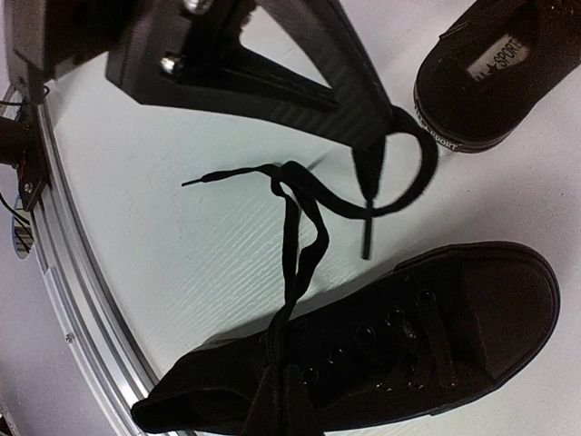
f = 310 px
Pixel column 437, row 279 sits 131 millimeters from the camera.
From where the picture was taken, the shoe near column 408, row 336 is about 126 millimeters away.
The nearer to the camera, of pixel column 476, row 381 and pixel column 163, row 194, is pixel column 476, row 381.
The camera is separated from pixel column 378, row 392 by 136 millimeters.
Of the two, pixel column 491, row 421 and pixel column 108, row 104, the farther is pixel column 108, row 104.
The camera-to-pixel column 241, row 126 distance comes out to 221 millimeters.
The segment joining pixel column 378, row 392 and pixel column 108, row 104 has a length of 352 millimeters.
